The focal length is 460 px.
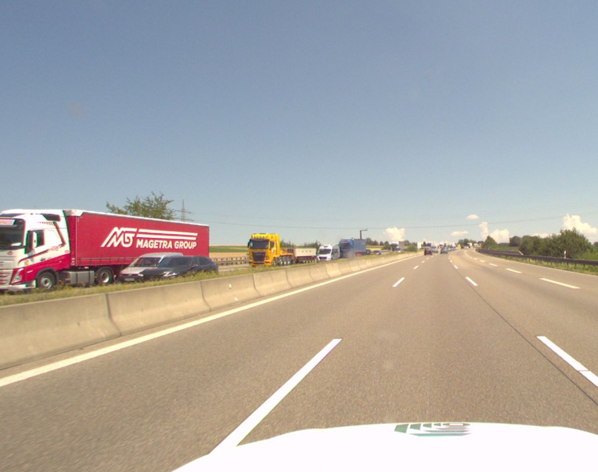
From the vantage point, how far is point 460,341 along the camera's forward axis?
7295 mm

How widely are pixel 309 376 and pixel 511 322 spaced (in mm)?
5337

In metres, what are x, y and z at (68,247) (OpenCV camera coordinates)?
(-10.72, 0.63, 26.99)

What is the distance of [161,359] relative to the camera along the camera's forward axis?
768 centimetres

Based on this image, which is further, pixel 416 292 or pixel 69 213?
pixel 69 213

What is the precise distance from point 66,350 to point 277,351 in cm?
335

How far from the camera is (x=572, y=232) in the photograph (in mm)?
44571

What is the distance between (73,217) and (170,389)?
23644mm

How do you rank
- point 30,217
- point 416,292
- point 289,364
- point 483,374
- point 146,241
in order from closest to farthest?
1. point 483,374
2. point 289,364
3. point 416,292
4. point 30,217
5. point 146,241

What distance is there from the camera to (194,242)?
38.0 m

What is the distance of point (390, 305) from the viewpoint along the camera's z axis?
12647 mm

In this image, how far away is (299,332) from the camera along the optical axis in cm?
914

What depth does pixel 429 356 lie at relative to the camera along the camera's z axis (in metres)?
6.37

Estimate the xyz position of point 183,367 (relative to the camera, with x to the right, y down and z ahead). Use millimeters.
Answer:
(-1415, 1744, 6804)

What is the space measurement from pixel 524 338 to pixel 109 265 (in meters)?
26.1

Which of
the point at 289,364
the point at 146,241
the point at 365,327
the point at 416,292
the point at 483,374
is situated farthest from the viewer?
the point at 146,241

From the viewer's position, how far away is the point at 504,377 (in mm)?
5050

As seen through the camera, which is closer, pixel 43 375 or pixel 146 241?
pixel 43 375

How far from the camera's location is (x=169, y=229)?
115 ft

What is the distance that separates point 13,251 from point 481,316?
21.6 m

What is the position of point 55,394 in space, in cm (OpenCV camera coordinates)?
(-253, 173, 601)

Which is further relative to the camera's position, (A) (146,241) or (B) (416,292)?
(A) (146,241)

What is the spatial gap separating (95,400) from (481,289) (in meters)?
14.3
